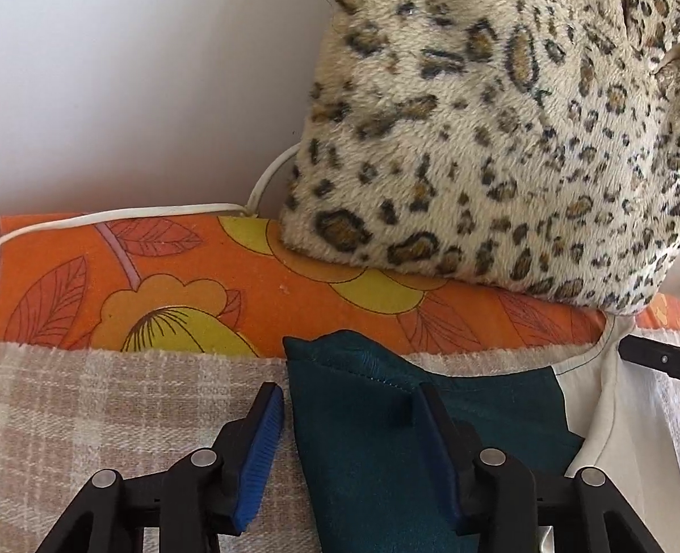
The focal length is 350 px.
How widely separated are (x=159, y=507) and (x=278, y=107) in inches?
7.81

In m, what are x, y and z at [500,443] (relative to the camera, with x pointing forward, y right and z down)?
(0.122, 0.067, 0.069)

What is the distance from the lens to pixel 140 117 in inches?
6.88

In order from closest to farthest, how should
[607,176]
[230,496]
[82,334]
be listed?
[230,496]
[82,334]
[607,176]

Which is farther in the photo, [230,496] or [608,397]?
[608,397]

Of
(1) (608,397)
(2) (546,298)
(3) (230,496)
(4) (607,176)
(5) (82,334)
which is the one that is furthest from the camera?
(2) (546,298)

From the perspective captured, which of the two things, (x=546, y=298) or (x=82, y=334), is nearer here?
(x=82, y=334)

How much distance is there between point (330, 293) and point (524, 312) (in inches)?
4.96

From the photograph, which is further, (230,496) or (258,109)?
(258,109)

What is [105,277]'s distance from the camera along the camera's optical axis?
0.446ft

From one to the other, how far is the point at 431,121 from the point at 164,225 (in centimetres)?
14.0

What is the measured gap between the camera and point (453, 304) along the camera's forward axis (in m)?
0.18

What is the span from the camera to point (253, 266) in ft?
0.54

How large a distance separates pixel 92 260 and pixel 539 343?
25.0 centimetres

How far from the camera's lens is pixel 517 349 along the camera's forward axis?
175 millimetres

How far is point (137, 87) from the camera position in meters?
0.16

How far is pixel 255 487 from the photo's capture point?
0.236 feet

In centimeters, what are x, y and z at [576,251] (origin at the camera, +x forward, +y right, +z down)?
(18.8, 15.2, -1.8)

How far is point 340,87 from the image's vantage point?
0.429 ft

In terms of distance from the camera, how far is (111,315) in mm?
126

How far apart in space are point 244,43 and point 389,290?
0.16 metres

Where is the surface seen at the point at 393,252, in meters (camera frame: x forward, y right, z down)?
(0.170, 0.026, -0.012)

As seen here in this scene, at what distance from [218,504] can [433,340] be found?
127 mm
